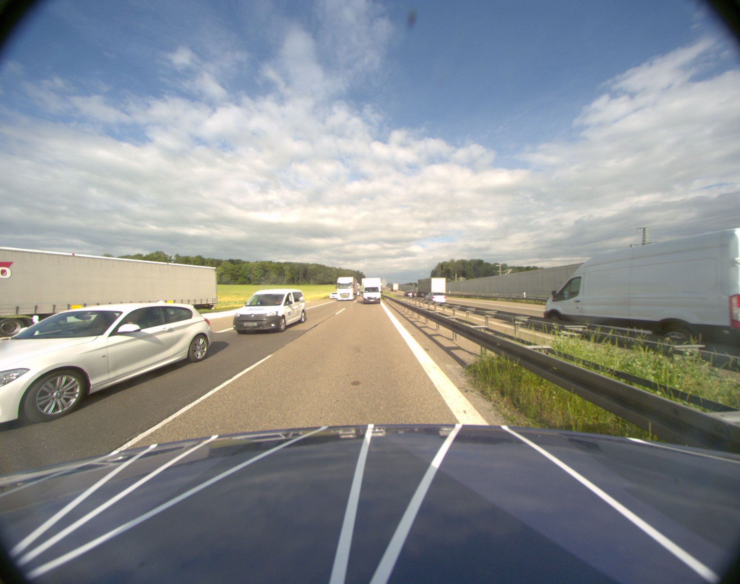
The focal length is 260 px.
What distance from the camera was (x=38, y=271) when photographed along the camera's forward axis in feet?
41.9

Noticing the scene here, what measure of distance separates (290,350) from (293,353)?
1.24 ft

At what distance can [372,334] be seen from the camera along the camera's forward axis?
32.2 feet

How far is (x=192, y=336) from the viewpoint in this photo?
19.1 feet

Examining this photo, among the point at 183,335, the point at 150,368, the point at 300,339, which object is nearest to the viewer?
the point at 150,368

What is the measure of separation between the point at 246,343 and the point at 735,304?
11.9m

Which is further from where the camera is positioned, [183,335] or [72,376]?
[183,335]

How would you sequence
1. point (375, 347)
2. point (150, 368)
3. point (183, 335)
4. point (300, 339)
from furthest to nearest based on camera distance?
point (300, 339), point (375, 347), point (183, 335), point (150, 368)

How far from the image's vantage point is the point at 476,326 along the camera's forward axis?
1139cm

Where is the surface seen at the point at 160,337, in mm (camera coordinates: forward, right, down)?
(4974, -4042, 822)

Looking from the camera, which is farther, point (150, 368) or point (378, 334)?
point (378, 334)

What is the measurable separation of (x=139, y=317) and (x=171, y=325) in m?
0.93

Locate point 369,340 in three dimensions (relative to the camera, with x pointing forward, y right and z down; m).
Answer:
(8.85, -0.08, 1.54)

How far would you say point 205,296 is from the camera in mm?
21780

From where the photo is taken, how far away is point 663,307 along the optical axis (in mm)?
5964

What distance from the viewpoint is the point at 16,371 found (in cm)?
309

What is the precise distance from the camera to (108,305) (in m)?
15.4

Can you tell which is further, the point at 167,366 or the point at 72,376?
the point at 167,366

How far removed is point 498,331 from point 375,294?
20.3 metres

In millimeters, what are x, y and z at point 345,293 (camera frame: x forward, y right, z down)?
(42331, -4171, -256)

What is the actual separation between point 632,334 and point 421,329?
20.6 feet

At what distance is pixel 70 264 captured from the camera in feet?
45.6

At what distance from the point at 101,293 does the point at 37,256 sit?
3021mm
